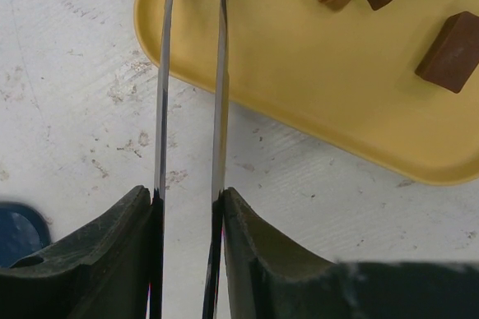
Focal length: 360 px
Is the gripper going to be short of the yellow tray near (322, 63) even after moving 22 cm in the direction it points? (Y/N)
N
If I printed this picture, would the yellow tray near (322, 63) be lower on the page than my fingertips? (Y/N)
N
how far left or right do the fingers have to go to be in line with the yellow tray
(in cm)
7.5 cm right
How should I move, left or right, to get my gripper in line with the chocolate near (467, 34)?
right
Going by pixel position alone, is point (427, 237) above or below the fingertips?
below
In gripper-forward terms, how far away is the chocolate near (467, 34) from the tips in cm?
7.5 cm
